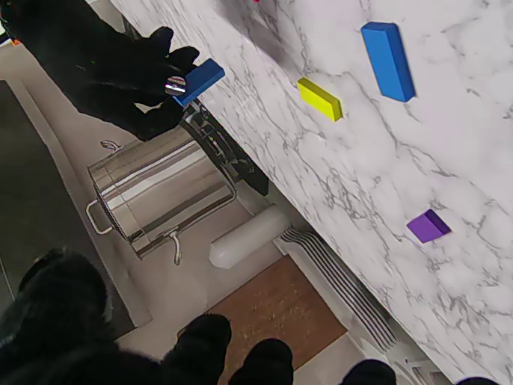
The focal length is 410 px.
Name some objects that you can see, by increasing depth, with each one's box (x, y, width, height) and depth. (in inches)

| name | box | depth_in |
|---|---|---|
| purple block | [407, 209, 44, 35] | 12.0 |
| yellow block | [298, 78, 44, 43] | 12.5 |
| white cylinder | [209, 206, 82, 63] | 30.0 |
| stainless steel pot | [86, 127, 150, 138] | 33.7 |

